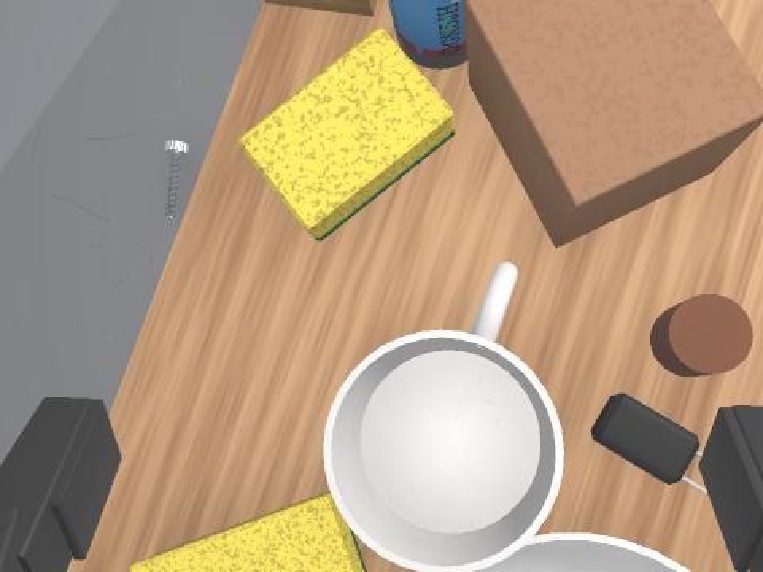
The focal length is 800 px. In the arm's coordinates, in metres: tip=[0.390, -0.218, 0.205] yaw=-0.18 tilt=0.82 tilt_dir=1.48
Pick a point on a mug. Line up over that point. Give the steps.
Mug: pixel (445, 445)
Spot straight below the gripper: (452, 413)
Gap right in the image ≈ -0.003 m
Gap up in the image ≈ -0.015 m
Image right, in the arm's axes = (cos(yaw), sin(yaw)) = (cos(-0.18), sin(-0.18)) = (0.984, -0.179)
Image up, in the arm's axes = (-sin(yaw), cos(yaw)) = (0.179, 0.984)
Move = gap right × image right + gap up × image up = -0.003 × (0.984, -0.179) + (-0.015) × (0.179, 0.984) = (-0.006, -0.014) m
New position = tip + move = (0.390, -0.218) + (-0.006, -0.014) = (0.384, -0.232) m
Distance to move = √((-0.006)² + (-0.014)²) = 0.015 m
Lined up to begin with (within 0.02 m)? 0.015 < 0.02, so yes
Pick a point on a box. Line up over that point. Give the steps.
Box: pixel (609, 100)
Spot straight below the gripper: (452, 413)
Gap right in the image ≈ 0.063 m
Gap up in the image ≈ 0.120 m
Image right, in the arm's axes = (cos(yaw), sin(yaw)) = (cos(-0.18), sin(-0.18)) = (0.984, -0.179)
Image up, in the arm's axes = (-sin(yaw), cos(yaw)) = (0.179, 0.984)
Move = gap right × image right + gap up × image up = 0.063 × (0.984, -0.179) + 0.120 × (0.179, 0.984) = (0.083, 0.107) m
New position = tip + move = (0.390, -0.218) + (0.083, 0.107) = (0.473, -0.111) m
Distance to move = √(0.083² + 0.107²) = 0.135 m
Lined up to begin with (within 0.02 m)? 0.135 ≥ 0.02, so no
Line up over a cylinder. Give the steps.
Cylinder: pixel (701, 336)
Spot straight below the gripper: (452, 413)
Gap right in the image ≈ 0.106 m
Gap up in the image ≈ 0.033 m
Image right, in the arm's axes = (cos(yaw), sin(yaw)) = (cos(-0.18), sin(-0.18)) = (0.984, -0.179)
Image up, in the arm's axes = (-sin(yaw), cos(yaw)) = (0.179, 0.984)
Move = gap right × image right + gap up × image up = 0.106 × (0.984, -0.179) + 0.033 × (0.179, 0.984) = (0.110, 0.013) m
New position = tip + move = (0.390, -0.218) + (0.110, 0.013) = (0.500, -0.205) m
Distance to move = √(0.110² + 0.013²) = 0.111 m
Lined up to begin with (within 0.02 m)? 0.111 ≥ 0.02, so no
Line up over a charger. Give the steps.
Charger: pixel (646, 439)
Spot straight below the gripper: (452, 413)
Gap right in the image ≈ 0.085 m
Gap up in the image ≈ -0.010 m
Image right, in the arm's axes = (cos(yaw), sin(yaw)) = (cos(-0.18), sin(-0.18)) = (0.984, -0.179)
Image up, in the arm's axes = (-sin(yaw), cos(yaw)) = (0.179, 0.984)
Move = gap right × image right + gap up × image up = 0.085 × (0.984, -0.179) + (-0.010) × (0.179, 0.984) = (0.082, -0.025) m
New position = tip + move = (0.390, -0.218) + (0.082, -0.025) = (0.472, -0.243) m
Distance to move = √(0.082² + (-0.025)²) = 0.086 m
Lined up to begin with (within 0.02 m)? 0.086 ≥ 0.02, so no
